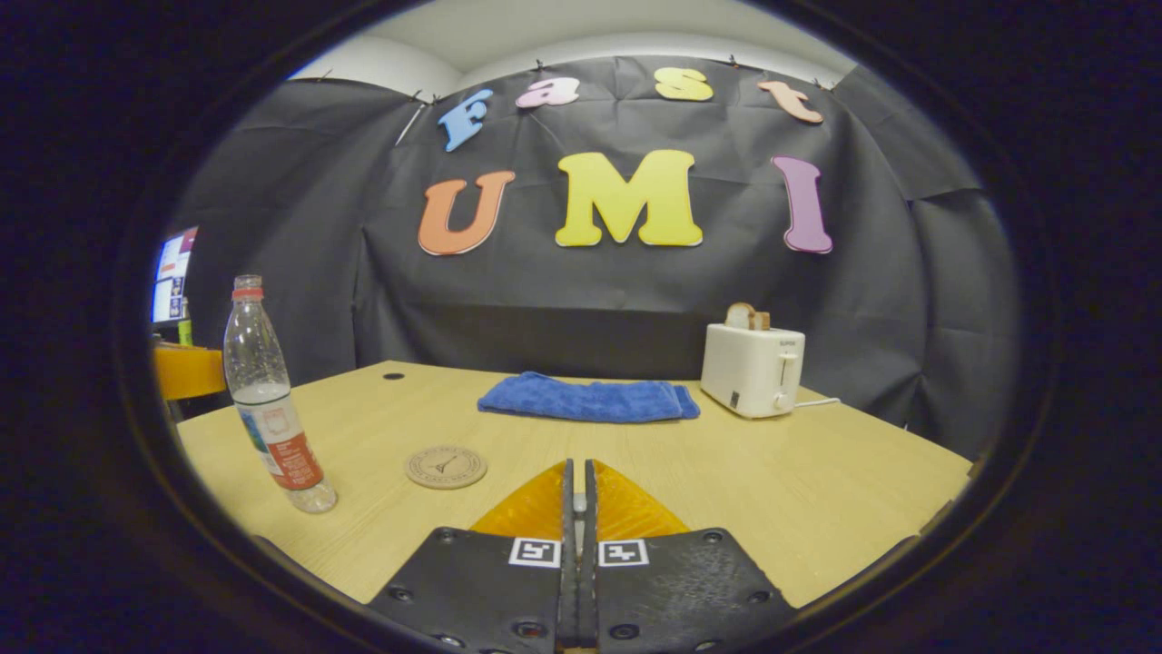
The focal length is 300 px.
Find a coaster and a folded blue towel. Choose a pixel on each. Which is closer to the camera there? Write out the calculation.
Coaster: at (446, 467), depth ≈ 28.3 cm
Folded blue towel: at (590, 400), depth ≈ 52.1 cm
Comparison: 28.3 < 52.1
Closer: coaster
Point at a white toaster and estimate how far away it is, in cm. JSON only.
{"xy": [752, 367], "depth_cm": 43.9}
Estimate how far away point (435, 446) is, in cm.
32.8
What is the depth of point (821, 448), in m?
0.295
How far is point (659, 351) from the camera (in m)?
0.728
